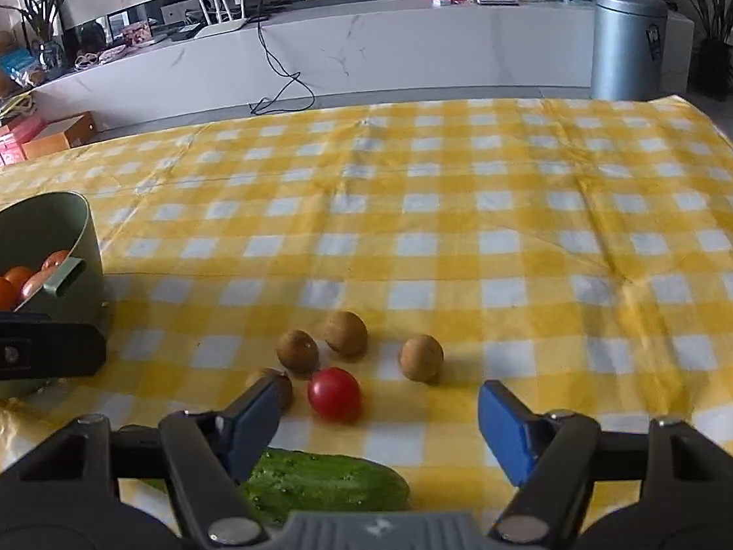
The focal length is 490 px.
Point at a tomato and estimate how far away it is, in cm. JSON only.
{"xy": [334, 394], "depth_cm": 25.4}
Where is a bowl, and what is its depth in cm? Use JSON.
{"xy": [39, 225], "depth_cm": 36.9}
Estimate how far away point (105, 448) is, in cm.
7.3
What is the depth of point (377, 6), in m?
1.59
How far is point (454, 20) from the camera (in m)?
1.51
